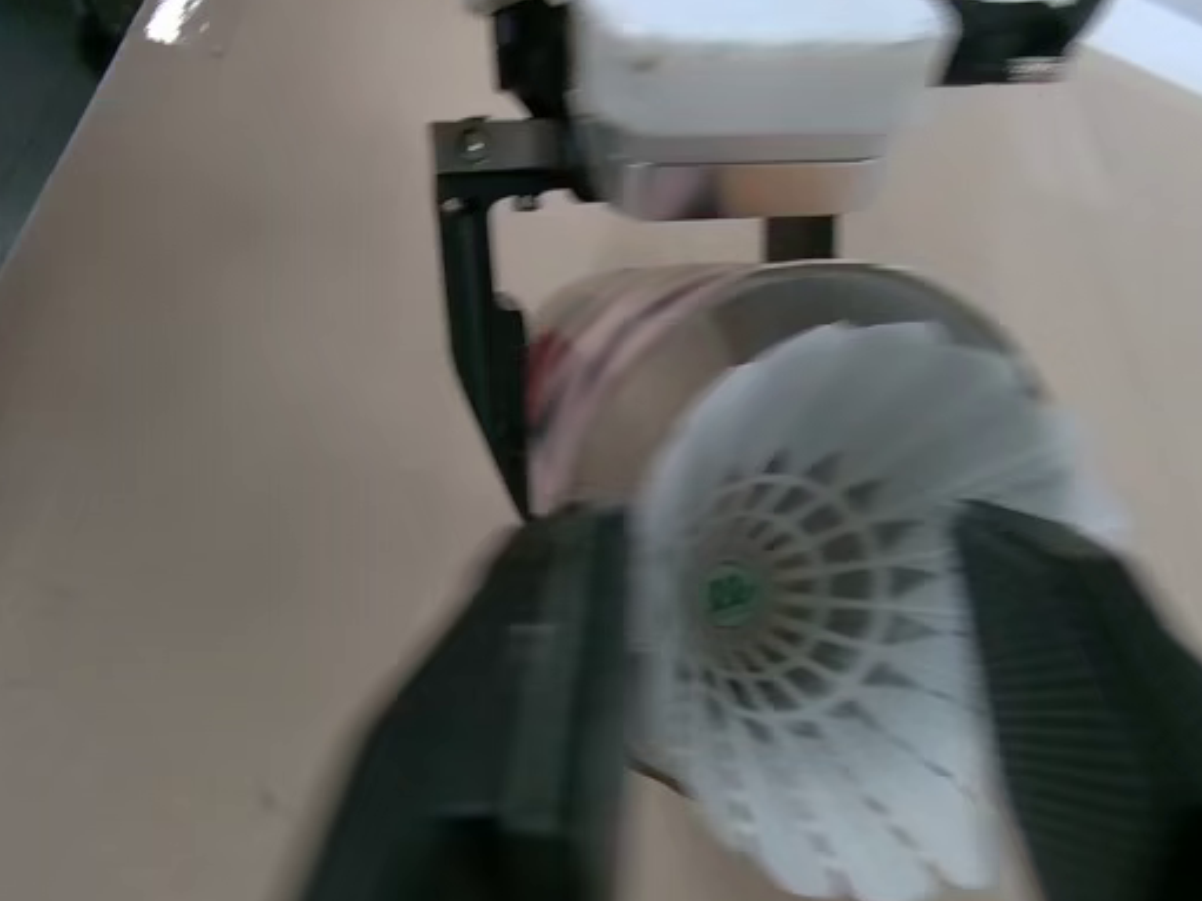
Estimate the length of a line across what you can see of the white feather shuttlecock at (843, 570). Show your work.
Actual span ≈ 6.2 cm
Edges: (772, 879), (901, 322)
Span in pixels = sqrt((901 - 772)^2 + (879 - 322)^2) = 572 px
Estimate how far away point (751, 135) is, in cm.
12.6
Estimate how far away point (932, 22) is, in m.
0.122
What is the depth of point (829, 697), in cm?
12.2
